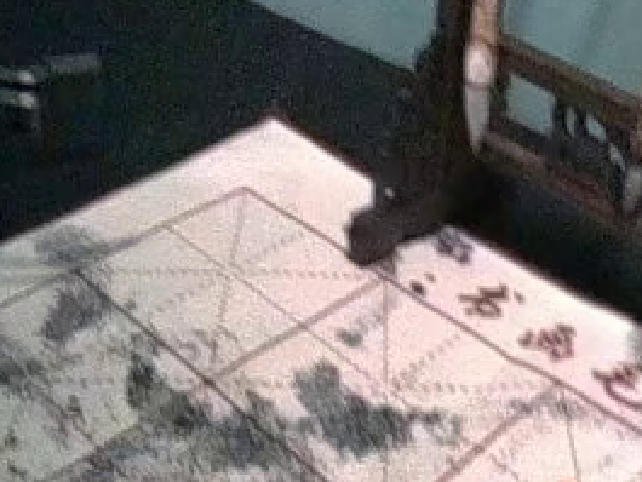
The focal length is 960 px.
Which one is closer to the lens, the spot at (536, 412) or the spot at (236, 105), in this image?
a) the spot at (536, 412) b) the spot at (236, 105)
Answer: a
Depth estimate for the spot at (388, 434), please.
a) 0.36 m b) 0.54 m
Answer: a
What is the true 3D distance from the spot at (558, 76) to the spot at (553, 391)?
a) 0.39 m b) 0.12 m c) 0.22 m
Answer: b
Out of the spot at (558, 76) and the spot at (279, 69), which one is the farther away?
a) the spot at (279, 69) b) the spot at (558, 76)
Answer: a
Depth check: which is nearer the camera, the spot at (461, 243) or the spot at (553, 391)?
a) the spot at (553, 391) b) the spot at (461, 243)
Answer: a
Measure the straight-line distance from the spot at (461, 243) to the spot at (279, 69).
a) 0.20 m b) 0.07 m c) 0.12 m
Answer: a
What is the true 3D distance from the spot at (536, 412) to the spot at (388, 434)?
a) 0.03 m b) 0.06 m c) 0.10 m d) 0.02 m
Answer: b
